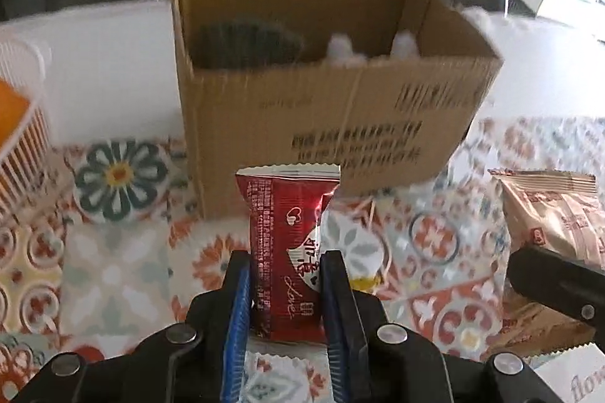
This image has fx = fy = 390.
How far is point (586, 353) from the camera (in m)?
0.255
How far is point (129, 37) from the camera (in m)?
0.472
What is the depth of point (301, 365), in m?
0.251
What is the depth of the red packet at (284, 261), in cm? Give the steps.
Real size ≈ 5.5 cm
Edges: (284, 341), (286, 168)
Size in pixels = √((286 - 284)² + (341 - 168)²) = 173 px
Depth = focal length · real size / size in pixels = 390 · 5.5 / 173 = 12.4 cm
